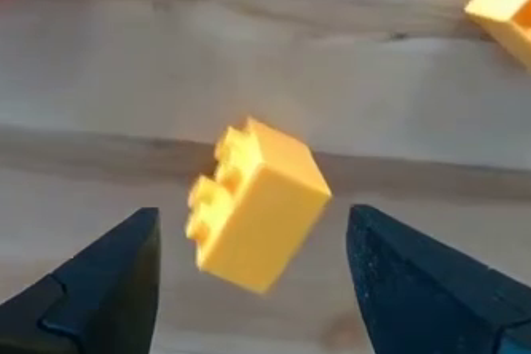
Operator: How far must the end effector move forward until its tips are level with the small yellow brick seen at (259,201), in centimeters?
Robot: 1.1
